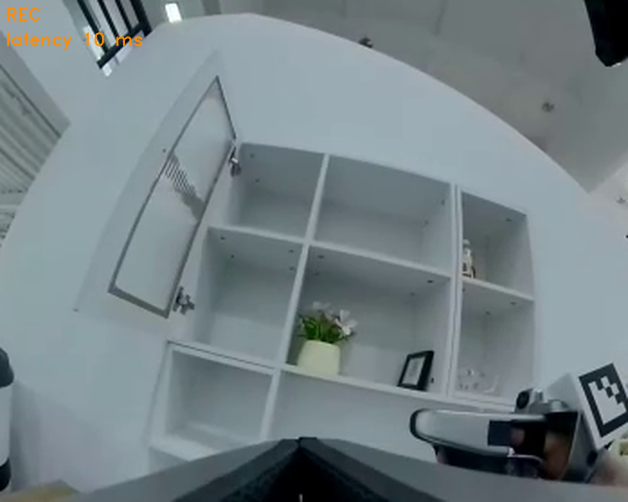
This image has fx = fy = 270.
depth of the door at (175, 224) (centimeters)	55
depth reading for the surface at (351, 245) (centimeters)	98
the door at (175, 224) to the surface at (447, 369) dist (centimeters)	71
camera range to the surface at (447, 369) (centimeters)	58
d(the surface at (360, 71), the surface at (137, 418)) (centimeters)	199
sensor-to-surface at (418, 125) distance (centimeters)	131
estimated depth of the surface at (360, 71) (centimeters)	149
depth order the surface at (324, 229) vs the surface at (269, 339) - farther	surface at (324, 229)
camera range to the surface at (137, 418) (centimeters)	68
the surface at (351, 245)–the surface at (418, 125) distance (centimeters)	81
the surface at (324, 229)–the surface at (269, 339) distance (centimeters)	44
